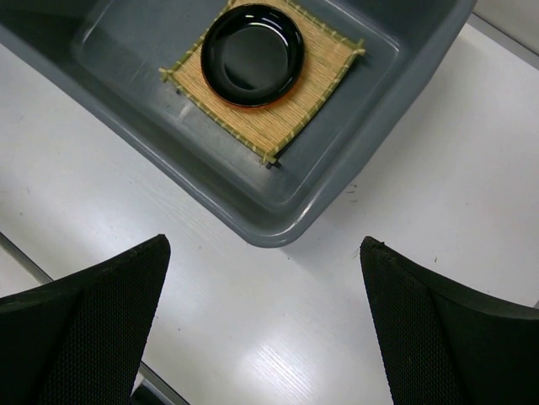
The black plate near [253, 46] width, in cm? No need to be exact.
around 15 centimetres
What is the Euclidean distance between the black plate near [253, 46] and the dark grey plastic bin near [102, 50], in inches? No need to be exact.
around 10 inches
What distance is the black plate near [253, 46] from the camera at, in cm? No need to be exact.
around 49 centimetres
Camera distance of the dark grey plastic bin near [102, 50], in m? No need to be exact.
around 0.53 metres
